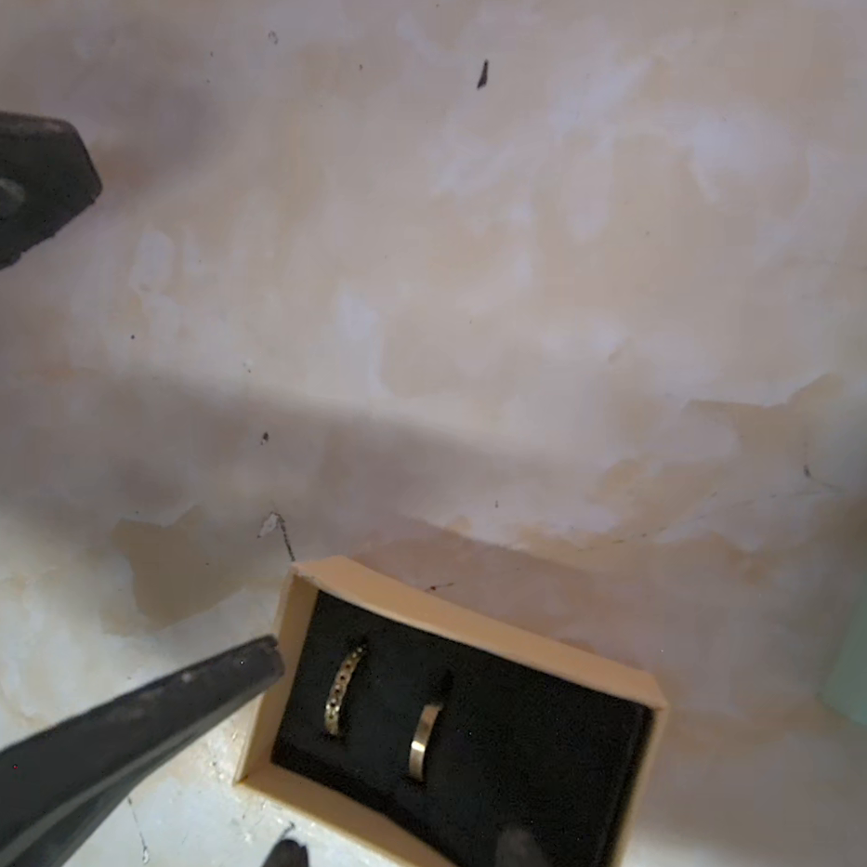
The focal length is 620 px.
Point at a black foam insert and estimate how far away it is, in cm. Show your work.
Position in the image: (534, 751)
Edges: (289, 700), (621, 817)
Apparent size = sqrt((621 - 289)^2 + (817 - 700)^2) = 352 px
True size ≈ 7.1 cm
Distance from the camera = focal length * true size / apparent size = 620 * 7.1 / 352 = 12.5 cm
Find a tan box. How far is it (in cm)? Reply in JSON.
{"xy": [374, 599], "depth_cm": 13.0}
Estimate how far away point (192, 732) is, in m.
0.091
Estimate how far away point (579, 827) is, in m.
0.116
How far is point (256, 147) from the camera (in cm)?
16.9
